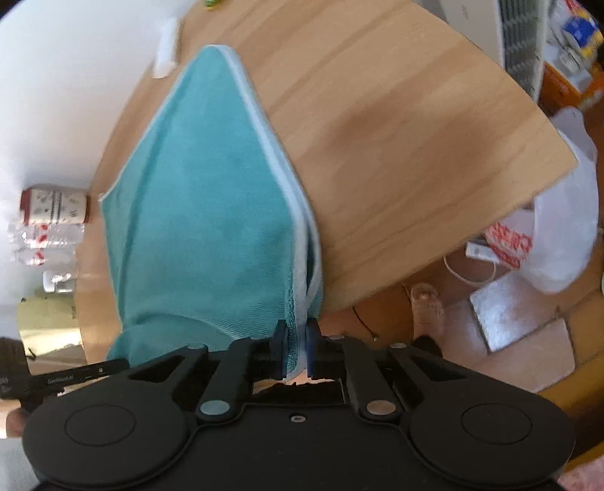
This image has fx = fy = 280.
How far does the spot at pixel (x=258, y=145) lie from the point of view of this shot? 7.7 in
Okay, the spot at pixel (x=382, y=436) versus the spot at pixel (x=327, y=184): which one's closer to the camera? the spot at pixel (x=382, y=436)
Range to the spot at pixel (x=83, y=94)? 12.7 in
